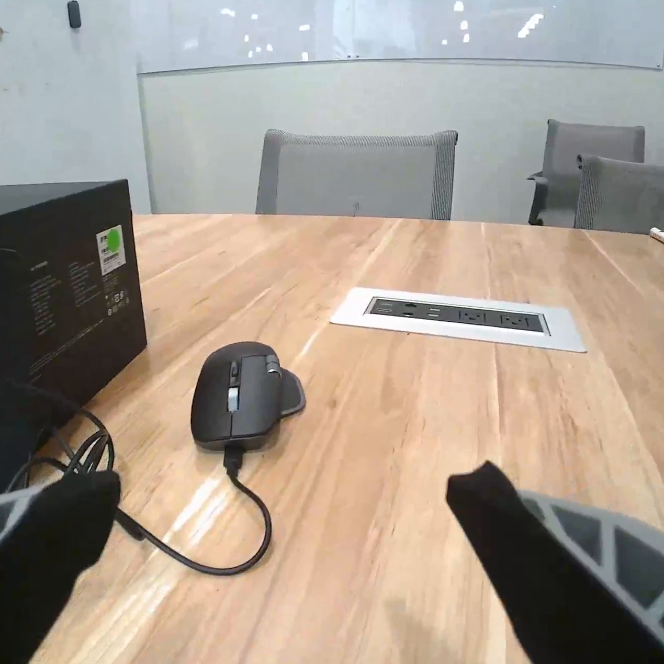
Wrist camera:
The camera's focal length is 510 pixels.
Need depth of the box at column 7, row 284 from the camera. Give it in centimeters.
It's 28.2 cm away.
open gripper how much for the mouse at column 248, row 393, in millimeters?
78 mm or so.
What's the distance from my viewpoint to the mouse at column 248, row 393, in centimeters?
The camera is 32.8 cm from the mouse at column 248, row 393.
